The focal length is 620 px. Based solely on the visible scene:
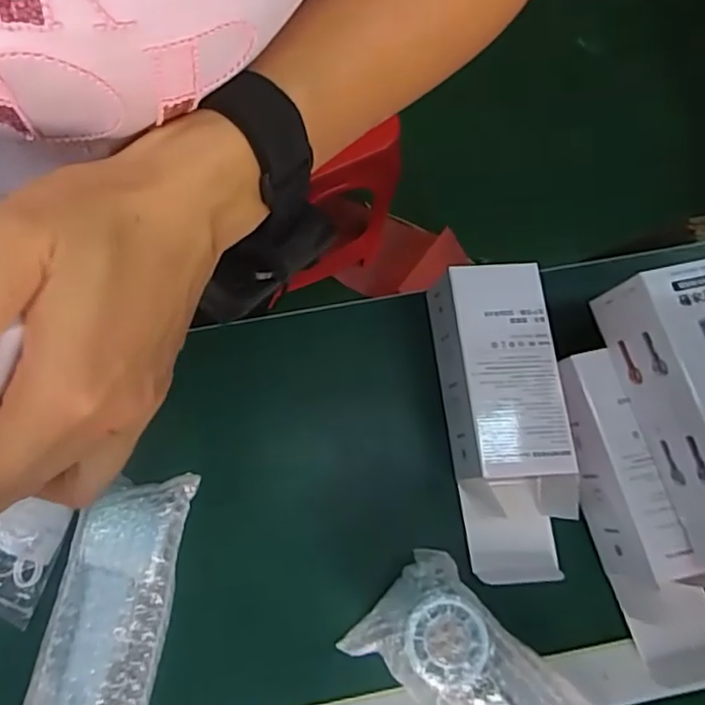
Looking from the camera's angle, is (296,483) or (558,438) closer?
(558,438)

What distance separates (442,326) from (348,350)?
104 millimetres

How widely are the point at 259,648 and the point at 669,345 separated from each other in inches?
17.19

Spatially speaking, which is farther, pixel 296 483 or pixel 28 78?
pixel 296 483

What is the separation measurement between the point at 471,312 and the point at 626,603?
24.6cm

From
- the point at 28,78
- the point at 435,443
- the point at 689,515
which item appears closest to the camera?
the point at 28,78

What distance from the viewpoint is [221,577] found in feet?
2.081

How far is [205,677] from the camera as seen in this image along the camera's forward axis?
610mm

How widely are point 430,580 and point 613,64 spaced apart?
6.619ft

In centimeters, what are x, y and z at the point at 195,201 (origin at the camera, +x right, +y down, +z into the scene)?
(-5.4, -5.2, 20.5)

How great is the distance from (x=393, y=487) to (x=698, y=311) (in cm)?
27.1

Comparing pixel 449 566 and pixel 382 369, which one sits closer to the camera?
pixel 449 566

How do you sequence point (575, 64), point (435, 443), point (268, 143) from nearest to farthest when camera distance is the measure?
point (268, 143) < point (435, 443) < point (575, 64)

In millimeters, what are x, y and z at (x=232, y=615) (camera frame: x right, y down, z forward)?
(-120, 250, 623)

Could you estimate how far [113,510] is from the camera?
0.435 meters

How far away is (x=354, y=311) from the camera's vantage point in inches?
23.95

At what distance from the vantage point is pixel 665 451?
1.597 feet

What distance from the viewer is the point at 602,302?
510mm

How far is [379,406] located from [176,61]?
45.2 cm

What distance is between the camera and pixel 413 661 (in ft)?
1.489

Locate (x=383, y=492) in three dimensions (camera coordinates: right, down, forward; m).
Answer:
(0.022, 0.121, 0.586)

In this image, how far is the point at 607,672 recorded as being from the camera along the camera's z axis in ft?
1.764

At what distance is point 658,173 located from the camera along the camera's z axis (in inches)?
78.51
